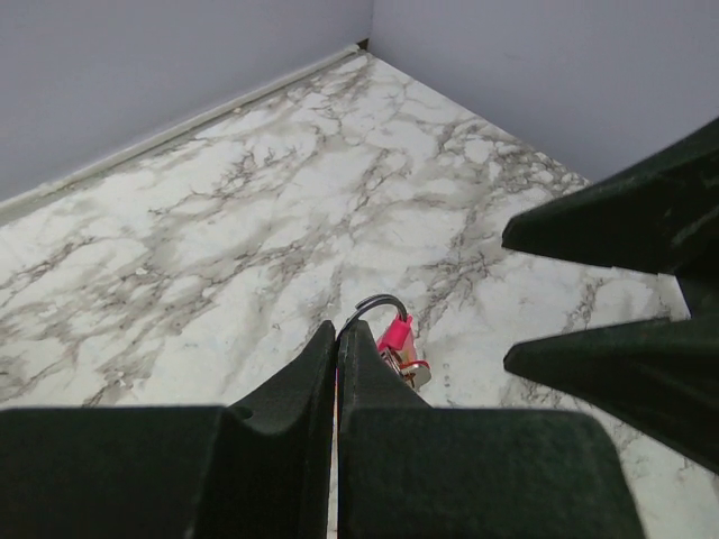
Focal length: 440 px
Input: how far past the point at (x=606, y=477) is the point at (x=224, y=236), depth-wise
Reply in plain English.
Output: It's 450mm deeper.
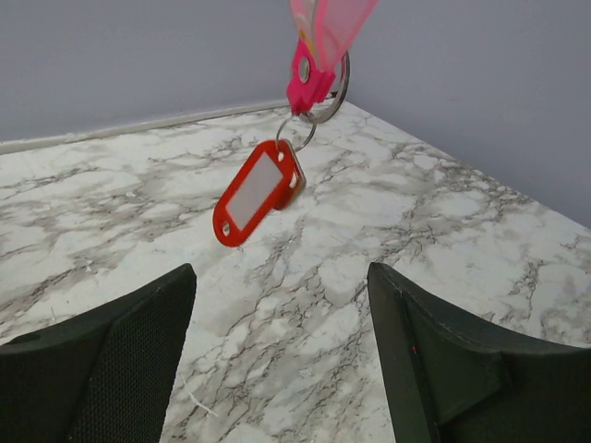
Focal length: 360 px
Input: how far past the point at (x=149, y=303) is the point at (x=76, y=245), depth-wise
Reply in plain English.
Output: It's 240mm deeper.
